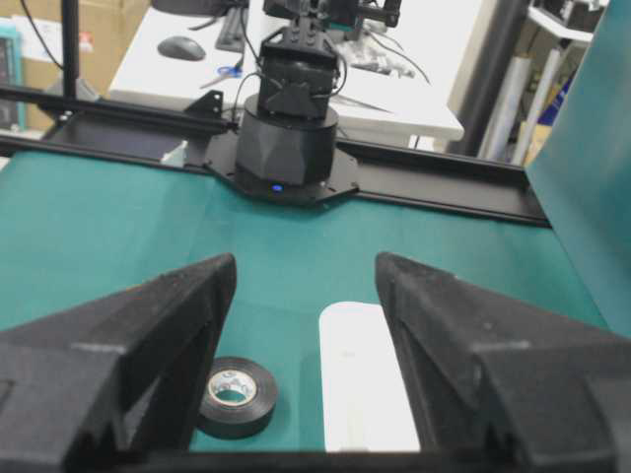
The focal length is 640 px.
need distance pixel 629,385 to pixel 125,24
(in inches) 90.3
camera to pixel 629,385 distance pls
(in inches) 3.1
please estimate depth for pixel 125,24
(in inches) 84.2
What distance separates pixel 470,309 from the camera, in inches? 4.1
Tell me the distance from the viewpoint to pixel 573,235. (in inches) 30.9
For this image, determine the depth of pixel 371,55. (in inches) 58.1
